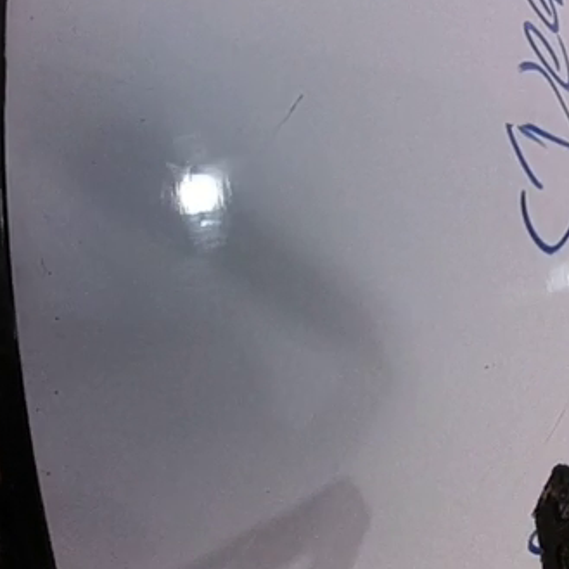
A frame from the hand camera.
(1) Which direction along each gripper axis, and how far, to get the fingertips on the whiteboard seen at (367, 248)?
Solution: Right 19 millimetres, up 20 millimetres, forward 55 millimetres.
